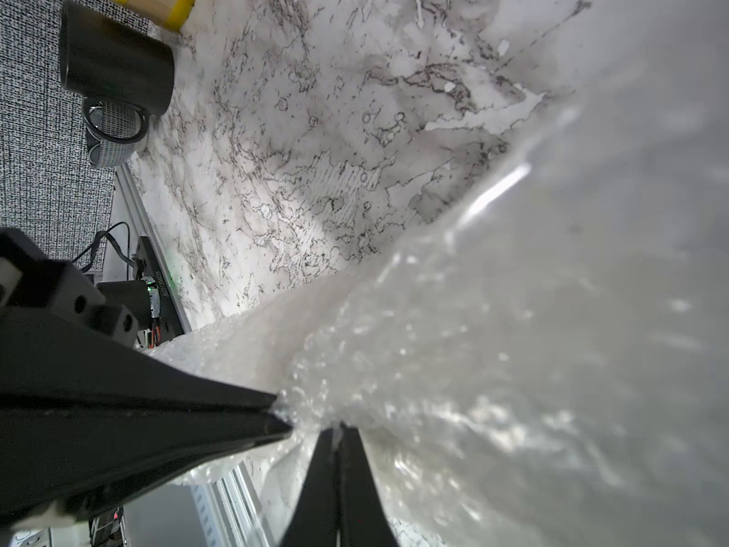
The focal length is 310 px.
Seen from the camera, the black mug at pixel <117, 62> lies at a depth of 309 mm.
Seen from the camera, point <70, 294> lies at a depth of 103 mm.
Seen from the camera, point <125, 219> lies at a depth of 500 mm.
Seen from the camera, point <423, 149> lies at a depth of 157 mm.
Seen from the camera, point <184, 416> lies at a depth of 91 mm.
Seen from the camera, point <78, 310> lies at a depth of 110 mm.
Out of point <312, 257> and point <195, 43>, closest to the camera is point <312, 257>.
